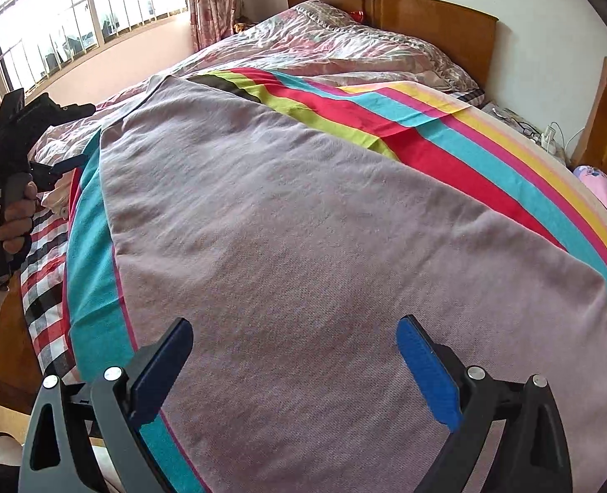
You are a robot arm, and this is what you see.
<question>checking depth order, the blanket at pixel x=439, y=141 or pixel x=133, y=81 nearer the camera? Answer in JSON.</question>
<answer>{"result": "blanket at pixel x=439, y=141"}</answer>
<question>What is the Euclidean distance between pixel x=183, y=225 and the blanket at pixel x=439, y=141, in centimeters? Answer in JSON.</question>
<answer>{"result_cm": 26.8}</answer>
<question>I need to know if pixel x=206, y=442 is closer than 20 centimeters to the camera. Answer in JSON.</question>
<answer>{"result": true}</answer>
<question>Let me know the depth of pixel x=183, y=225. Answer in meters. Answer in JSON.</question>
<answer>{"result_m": 0.167}</answer>
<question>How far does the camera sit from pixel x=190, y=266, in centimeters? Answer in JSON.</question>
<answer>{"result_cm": 14.7}</answer>
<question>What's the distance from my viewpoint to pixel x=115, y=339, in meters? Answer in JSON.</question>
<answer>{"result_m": 0.132}</answer>
